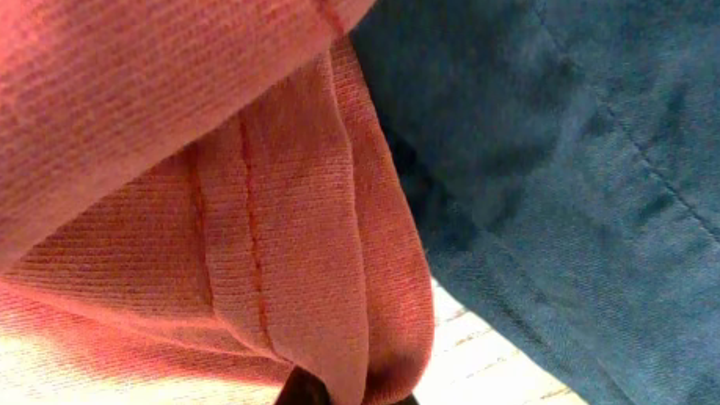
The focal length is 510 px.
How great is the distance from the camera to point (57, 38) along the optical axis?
0.06 meters

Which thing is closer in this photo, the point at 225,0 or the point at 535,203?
the point at 225,0

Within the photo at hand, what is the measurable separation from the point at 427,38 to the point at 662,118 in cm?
3.9

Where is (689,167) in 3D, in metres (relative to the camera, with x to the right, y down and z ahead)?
(0.053, -0.006, 0.083)

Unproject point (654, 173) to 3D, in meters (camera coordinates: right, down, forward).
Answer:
(0.048, -0.005, 0.084)

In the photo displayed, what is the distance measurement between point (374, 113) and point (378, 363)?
0.140 feet

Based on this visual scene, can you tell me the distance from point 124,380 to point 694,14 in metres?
0.12

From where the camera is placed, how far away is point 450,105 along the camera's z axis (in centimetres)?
8.2

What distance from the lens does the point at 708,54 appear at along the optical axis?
7.8 centimetres

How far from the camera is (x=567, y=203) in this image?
0.280 feet

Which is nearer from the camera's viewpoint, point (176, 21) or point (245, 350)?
point (176, 21)

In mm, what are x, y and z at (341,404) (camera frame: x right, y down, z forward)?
(-3, 33, 82)

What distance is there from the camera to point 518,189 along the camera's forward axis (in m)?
0.09

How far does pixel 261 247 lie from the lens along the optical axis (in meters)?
0.08

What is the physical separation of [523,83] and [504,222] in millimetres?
23

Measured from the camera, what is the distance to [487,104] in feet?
0.27

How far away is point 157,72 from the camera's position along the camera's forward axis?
65mm

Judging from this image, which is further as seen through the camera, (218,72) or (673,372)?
(673,372)

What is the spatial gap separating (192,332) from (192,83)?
4.8 centimetres

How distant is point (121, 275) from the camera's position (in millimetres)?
84
